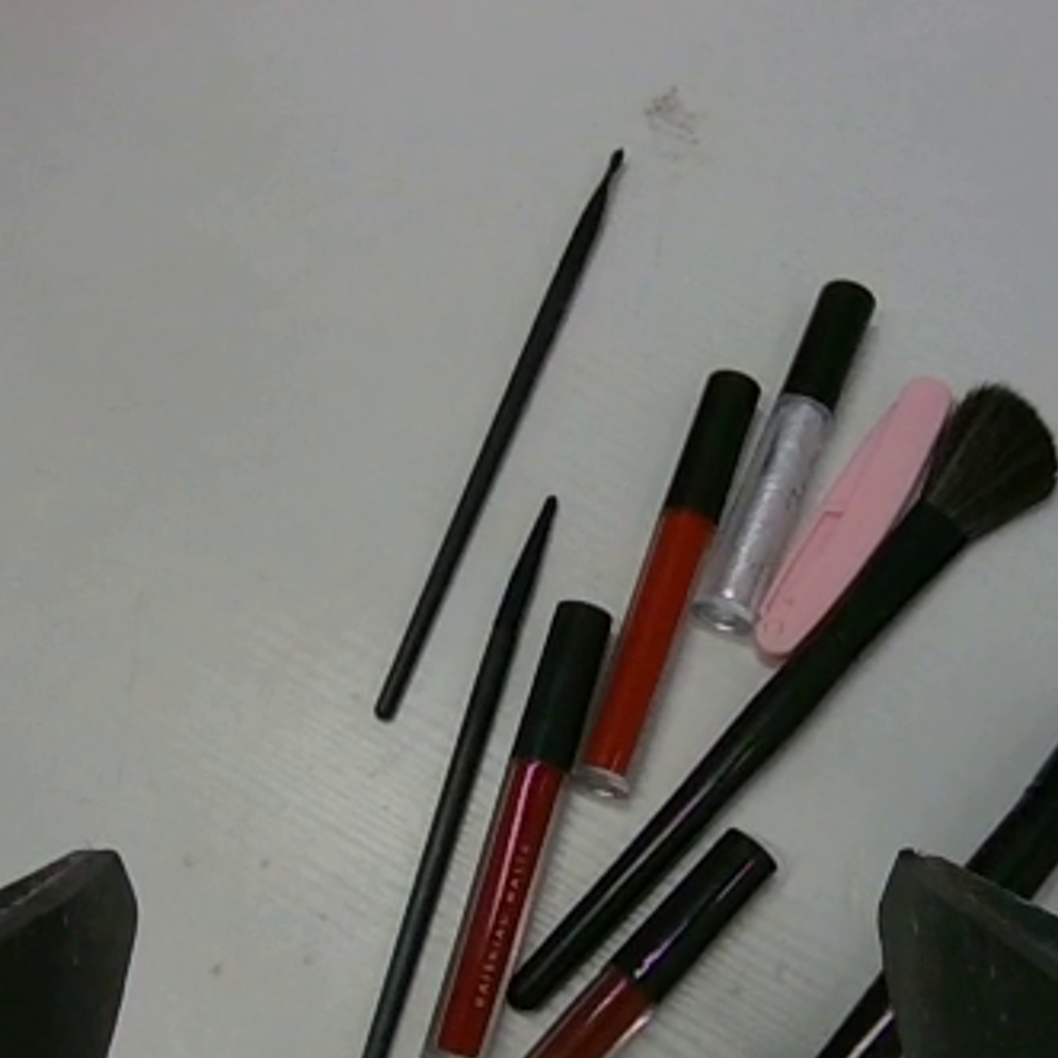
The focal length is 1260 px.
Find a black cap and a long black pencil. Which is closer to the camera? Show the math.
Black cap: at (576, 647), depth ≈ 27.3 cm
Long black pencil: at (576, 260), depth ≈ 31.4 cm
Compare the depths: 27.3 < 31.4
Answer: black cap
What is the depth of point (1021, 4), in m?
0.329
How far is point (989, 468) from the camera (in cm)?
27.6
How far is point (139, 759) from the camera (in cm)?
28.8
